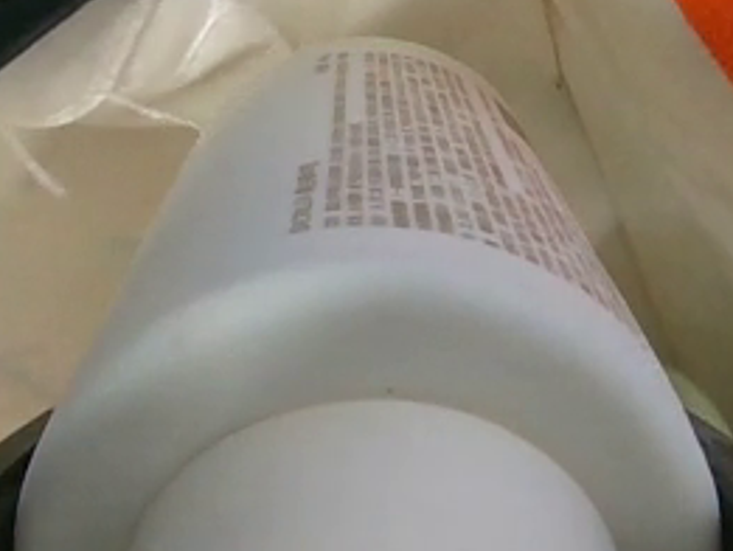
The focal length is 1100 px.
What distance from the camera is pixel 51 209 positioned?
0.234m

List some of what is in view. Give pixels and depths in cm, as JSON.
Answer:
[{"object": "pale cream cylinder", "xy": [414, 355], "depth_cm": 9.4}]

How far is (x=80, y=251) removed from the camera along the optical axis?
24.6 centimetres

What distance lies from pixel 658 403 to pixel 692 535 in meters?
0.014

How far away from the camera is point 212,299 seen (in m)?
0.097

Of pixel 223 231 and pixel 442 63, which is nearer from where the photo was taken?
pixel 223 231

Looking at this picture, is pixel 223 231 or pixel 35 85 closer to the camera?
pixel 223 231

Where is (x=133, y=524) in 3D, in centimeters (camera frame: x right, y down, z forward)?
(-2.1, 2.2, 9.9)

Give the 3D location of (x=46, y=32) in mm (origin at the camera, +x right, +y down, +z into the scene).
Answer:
(-49, -37, 169)

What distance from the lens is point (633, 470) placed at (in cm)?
9.8

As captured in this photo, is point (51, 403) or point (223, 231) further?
point (51, 403)

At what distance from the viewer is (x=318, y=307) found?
94 mm

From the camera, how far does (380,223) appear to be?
0.344 feet

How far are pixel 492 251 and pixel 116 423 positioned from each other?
0.037 metres

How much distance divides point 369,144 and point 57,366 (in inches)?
5.60

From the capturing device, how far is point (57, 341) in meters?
0.247

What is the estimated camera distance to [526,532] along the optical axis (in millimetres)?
84
